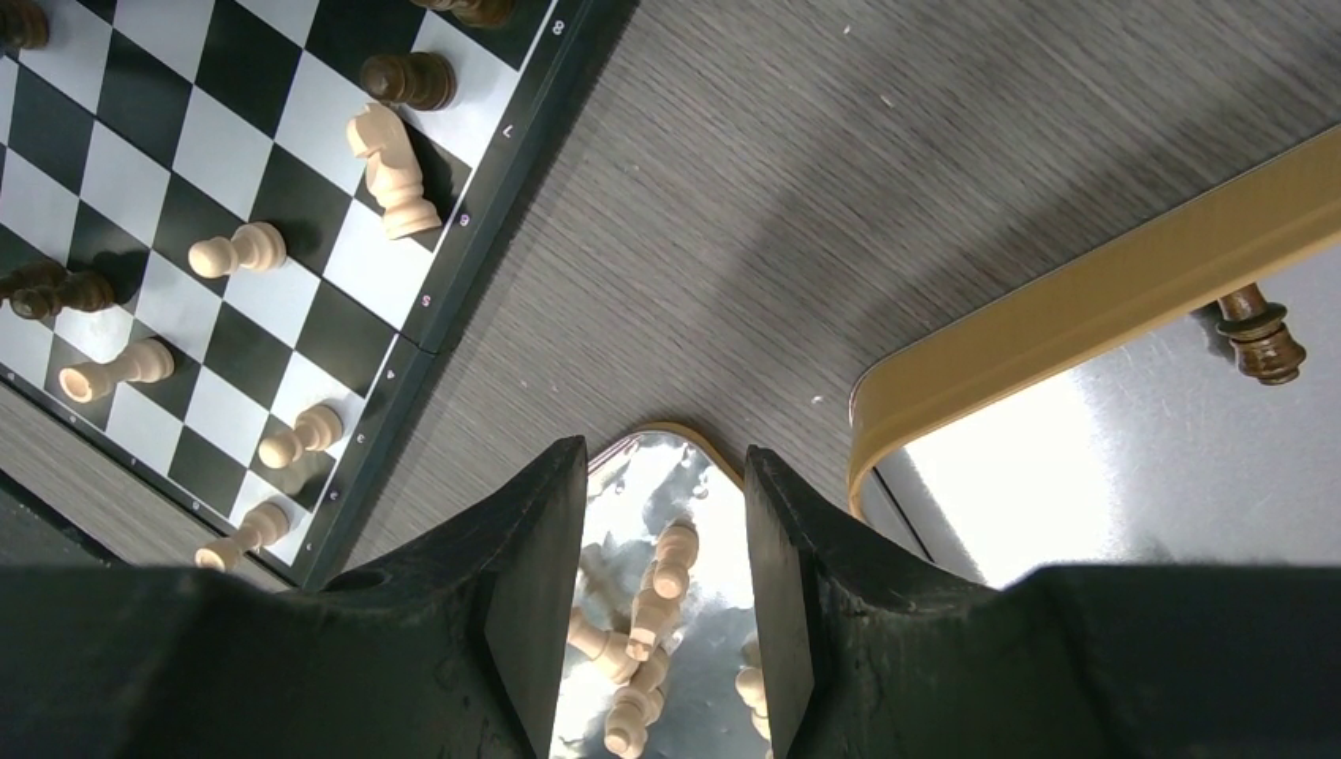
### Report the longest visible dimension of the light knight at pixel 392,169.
Maybe 0.038 metres.

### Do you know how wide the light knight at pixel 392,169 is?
roughly 0.016 metres

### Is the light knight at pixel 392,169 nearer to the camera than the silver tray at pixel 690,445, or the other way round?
The light knight is nearer the lens.

